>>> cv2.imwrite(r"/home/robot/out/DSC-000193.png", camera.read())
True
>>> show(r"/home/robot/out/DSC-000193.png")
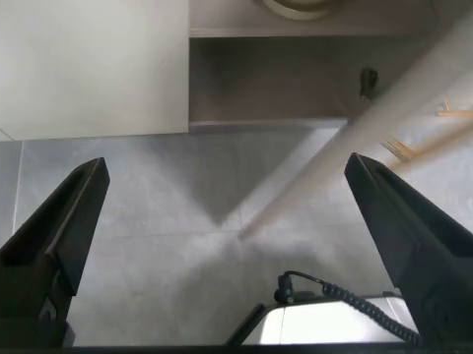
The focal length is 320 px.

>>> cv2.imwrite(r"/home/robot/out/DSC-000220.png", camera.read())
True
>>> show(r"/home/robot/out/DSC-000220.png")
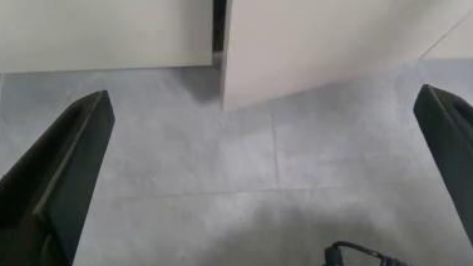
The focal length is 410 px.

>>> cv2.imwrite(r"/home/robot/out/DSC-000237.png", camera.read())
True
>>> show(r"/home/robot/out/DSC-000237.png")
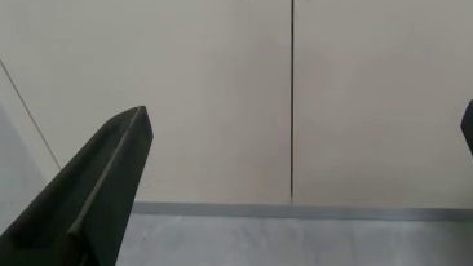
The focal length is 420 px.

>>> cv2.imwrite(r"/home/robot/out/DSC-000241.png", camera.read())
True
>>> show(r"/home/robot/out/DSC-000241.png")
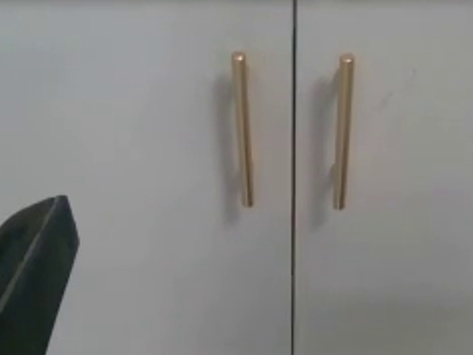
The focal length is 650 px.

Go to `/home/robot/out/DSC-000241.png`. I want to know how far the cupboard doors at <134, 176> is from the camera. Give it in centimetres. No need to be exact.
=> 58
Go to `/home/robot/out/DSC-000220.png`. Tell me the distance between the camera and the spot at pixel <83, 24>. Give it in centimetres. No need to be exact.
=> 57
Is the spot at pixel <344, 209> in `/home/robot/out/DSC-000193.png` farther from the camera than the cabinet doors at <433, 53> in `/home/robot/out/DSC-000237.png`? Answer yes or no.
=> Yes
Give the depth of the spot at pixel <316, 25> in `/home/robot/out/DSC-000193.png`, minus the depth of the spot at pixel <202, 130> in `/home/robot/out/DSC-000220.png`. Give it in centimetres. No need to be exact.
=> -36
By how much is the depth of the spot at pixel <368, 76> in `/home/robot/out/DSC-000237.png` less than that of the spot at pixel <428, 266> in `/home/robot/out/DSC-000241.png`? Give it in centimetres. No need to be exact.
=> 9
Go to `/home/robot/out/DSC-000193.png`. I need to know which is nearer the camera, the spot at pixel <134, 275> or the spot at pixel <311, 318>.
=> spot at pixel <311, 318>
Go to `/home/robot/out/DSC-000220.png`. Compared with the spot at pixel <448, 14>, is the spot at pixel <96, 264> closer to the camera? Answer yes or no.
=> No
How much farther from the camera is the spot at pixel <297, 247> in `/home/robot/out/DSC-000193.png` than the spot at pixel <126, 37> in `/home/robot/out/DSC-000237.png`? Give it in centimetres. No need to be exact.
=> 27
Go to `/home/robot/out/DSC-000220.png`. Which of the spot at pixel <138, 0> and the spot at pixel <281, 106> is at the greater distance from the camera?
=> spot at pixel <281, 106>
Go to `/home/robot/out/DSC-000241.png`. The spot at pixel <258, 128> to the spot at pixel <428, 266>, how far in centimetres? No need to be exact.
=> 22
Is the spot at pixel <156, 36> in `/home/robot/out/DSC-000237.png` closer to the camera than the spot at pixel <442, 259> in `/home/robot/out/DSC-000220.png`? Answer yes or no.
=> Yes
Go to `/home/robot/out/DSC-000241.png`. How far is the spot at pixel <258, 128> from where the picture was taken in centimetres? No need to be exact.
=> 54
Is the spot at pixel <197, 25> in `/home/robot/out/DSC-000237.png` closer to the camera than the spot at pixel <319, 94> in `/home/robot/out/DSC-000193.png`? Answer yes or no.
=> Yes
